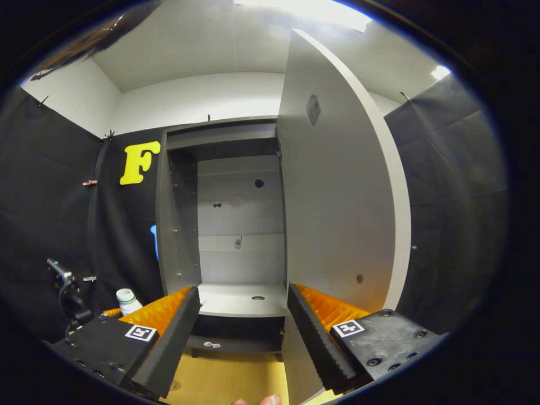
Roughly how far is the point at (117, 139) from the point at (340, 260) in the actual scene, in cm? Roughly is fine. 126 cm
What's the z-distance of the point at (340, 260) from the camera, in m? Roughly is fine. 0.14 m
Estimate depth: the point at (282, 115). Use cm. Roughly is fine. 33 cm
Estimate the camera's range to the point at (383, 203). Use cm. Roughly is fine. 9 cm
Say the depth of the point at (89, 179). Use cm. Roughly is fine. 65 cm
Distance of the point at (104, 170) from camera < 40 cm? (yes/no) no
